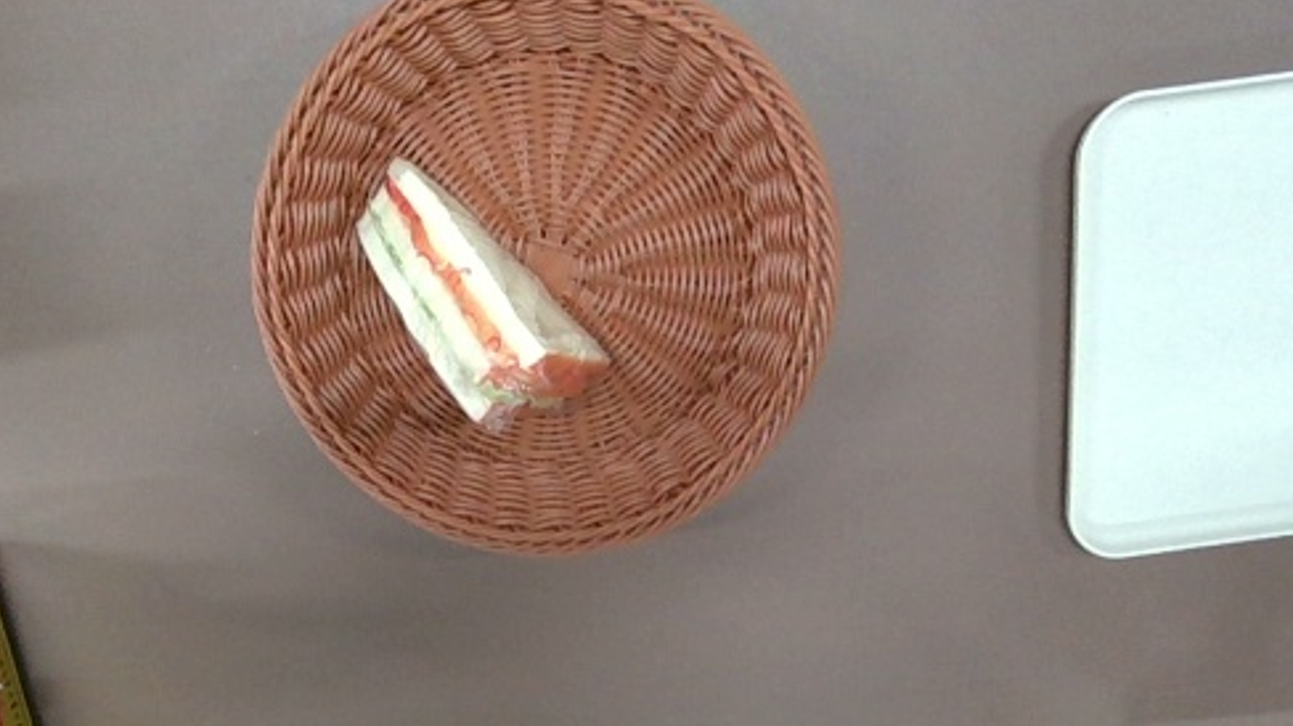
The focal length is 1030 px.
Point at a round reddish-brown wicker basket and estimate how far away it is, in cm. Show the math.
Pixel: (682, 205)
Opposite edges: (253, 254), (835, 254)
Size in the image = 835 − 253 = 582 px
True size ≈ 29.0 cm
Depth = focal length × true size / size in the image = 1030 × 29.0 / 582 = 51.3 cm
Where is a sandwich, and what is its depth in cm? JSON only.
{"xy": [472, 292], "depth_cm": 47.3}
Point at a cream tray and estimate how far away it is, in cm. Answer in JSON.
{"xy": [1262, 308], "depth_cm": 58.1}
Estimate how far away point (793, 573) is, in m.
0.629
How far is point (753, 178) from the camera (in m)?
0.532
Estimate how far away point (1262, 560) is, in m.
0.634
